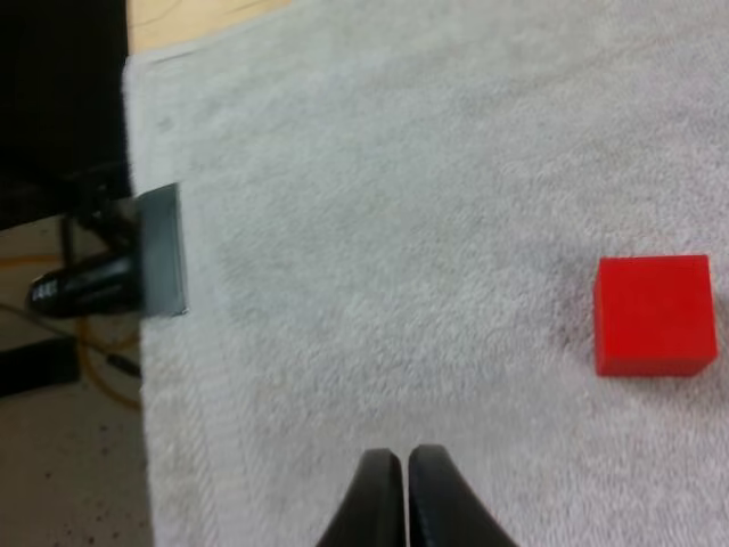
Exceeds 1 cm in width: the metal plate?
yes

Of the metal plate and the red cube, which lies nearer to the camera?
the red cube

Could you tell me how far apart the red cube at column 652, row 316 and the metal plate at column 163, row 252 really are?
22.6 cm

